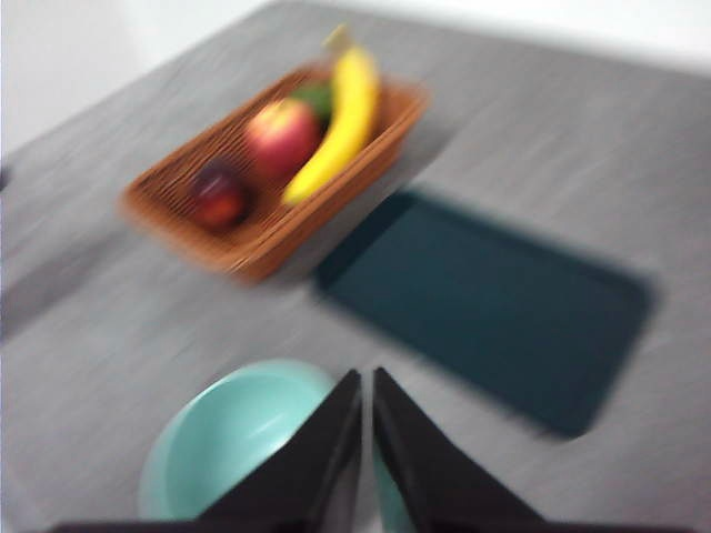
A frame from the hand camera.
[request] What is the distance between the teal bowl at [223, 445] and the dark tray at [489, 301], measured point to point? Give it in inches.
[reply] 9.4 inches
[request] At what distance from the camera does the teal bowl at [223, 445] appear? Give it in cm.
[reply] 36.4 centimeters
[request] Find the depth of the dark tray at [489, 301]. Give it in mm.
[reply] 425 millimeters
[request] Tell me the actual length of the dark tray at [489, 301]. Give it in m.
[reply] 0.263 meters
